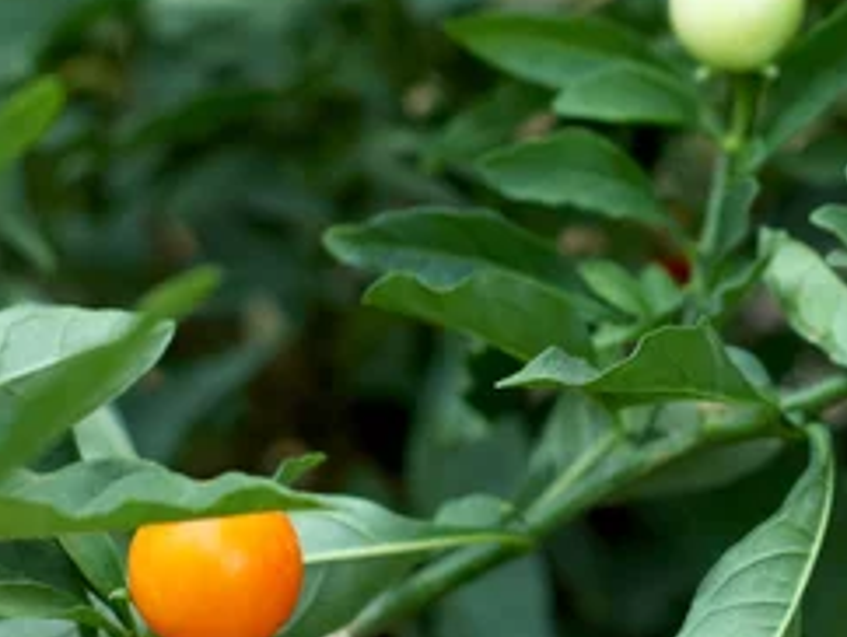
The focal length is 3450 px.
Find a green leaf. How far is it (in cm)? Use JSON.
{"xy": [110, 502], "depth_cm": 28.6}
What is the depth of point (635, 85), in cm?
36.4
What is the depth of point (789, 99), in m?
0.364
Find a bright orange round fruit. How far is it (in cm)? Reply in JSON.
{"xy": [215, 582], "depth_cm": 30.5}
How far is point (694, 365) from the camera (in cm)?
31.5
